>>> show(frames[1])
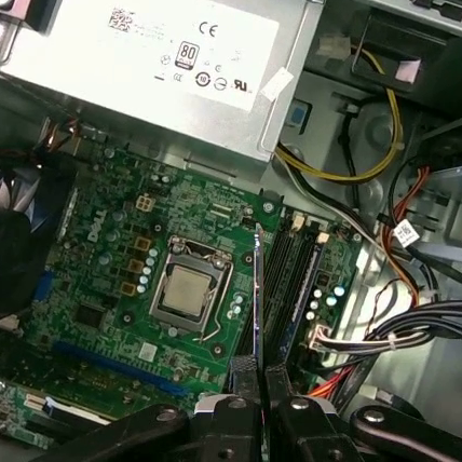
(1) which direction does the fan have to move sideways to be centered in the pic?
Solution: right
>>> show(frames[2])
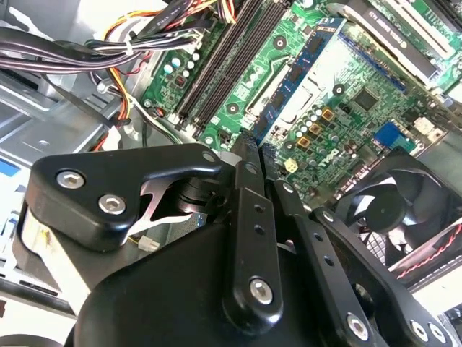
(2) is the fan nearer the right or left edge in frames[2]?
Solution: right
